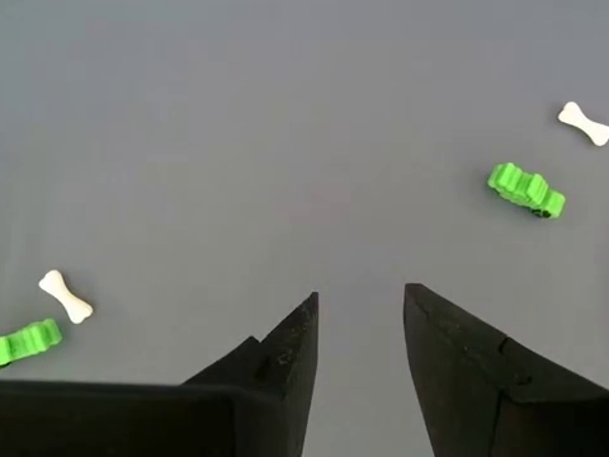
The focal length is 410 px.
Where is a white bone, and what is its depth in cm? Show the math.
Location: (602, 132)
Edge pixels: (564, 109), (608, 139)
Size in the image = sqrt((608 - 564)^2 + (139 - 109)^2) = 53 px
Physical size ≈ 2.5 cm
Depth = focal length * physical size / size in the image = 410 * 2.5 / 53 = 19.3 cm
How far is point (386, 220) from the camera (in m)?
0.184
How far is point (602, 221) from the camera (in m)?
0.188
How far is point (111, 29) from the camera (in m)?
0.183
